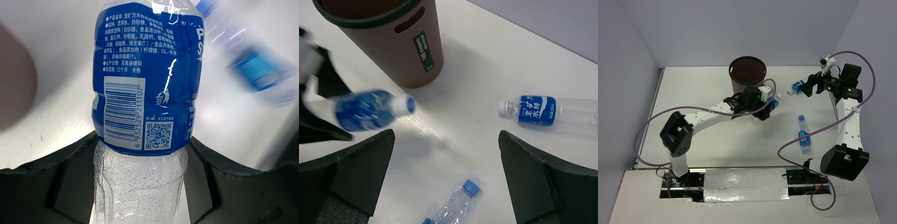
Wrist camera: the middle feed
* **the blue label seen at x=532, y=111 L/R of the gripper:** right
* **remaining fingertip advance to the blue label seen at x=532, y=111:** 16.1 cm
